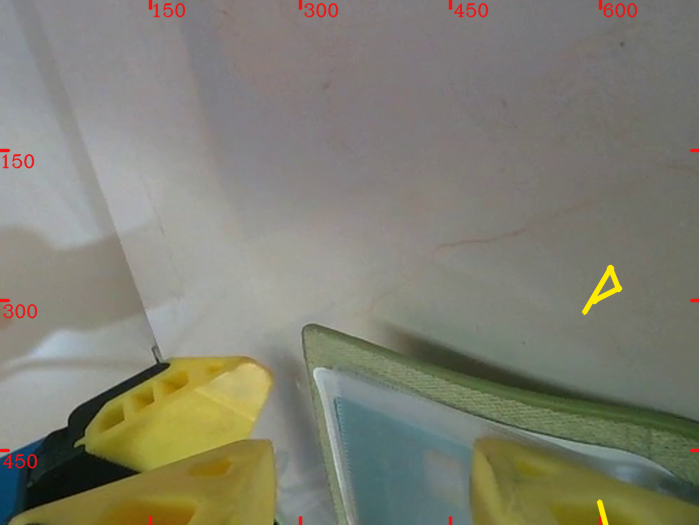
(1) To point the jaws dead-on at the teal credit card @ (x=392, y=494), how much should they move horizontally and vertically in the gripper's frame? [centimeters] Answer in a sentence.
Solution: The alignment correction needed for the teal credit card @ (x=392, y=494) in the gripper frame is 0.4 cm right and 2.9 cm down.
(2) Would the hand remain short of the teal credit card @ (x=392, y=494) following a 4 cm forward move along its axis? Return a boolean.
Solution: false
